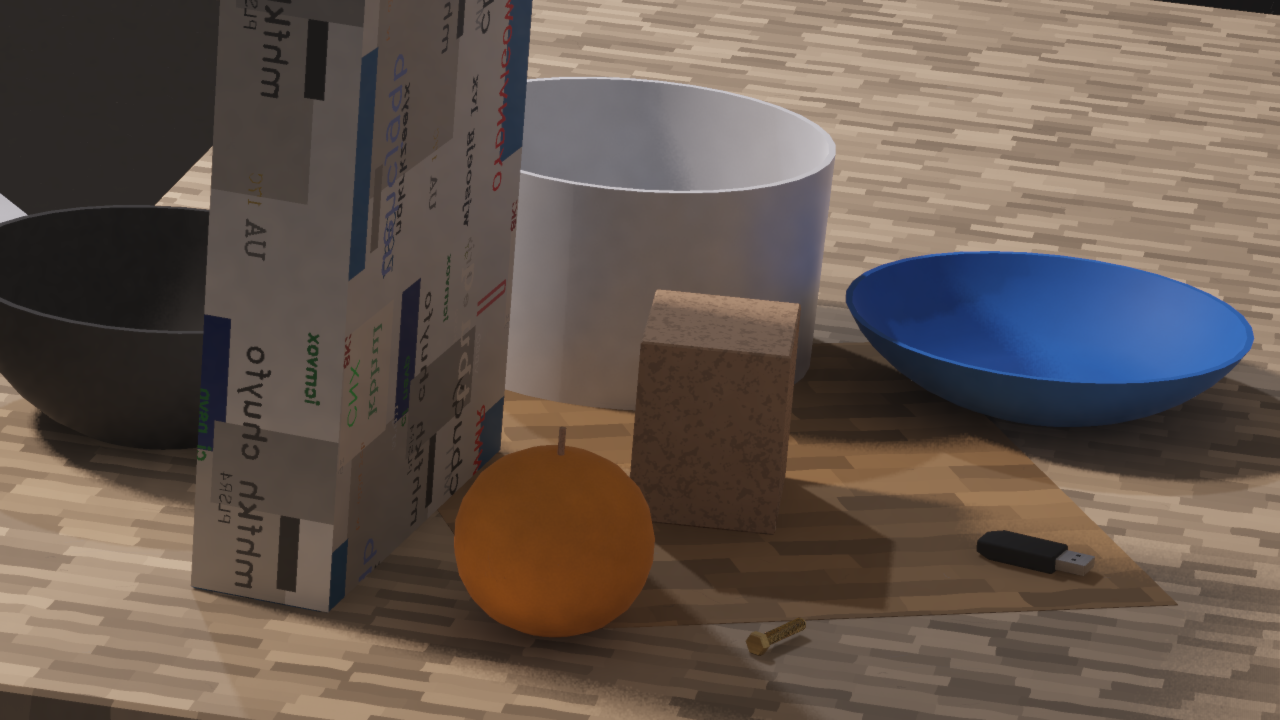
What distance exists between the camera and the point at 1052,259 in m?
2.111

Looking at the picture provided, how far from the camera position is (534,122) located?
2103mm

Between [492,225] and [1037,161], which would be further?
[1037,161]

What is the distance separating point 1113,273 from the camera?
6.904 ft

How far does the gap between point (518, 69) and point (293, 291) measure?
188mm

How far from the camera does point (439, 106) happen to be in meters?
1.776

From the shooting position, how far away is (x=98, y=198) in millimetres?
4673

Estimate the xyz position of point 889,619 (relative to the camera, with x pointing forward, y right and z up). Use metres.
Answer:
(1.789, 0.093, -0.096)

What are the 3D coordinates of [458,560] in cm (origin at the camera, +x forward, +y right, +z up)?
(173.5, -6.5, -7.2)

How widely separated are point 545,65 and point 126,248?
1.745 ft

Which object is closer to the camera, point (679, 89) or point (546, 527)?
point (546, 527)

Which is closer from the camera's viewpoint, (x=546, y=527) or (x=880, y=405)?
(x=546, y=527)

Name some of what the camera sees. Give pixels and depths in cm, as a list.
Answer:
- box [715,410]: 184.7 cm
- plug [1033,553]: 184.5 cm

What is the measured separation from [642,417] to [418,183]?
146 millimetres

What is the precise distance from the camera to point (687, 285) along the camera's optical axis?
1.971 metres

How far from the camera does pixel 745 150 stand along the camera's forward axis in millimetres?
2102

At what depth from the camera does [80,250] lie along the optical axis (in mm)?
1977

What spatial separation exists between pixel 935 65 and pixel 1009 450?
59.6 cm
